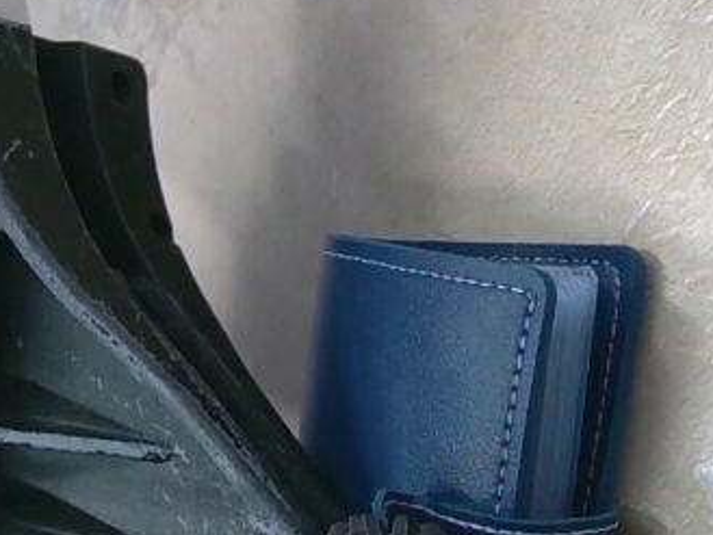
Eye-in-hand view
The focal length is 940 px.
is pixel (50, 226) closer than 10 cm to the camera no
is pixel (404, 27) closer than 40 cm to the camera yes
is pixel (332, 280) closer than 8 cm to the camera no
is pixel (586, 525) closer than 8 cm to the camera no
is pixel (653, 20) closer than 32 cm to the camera yes
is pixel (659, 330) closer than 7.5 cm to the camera no
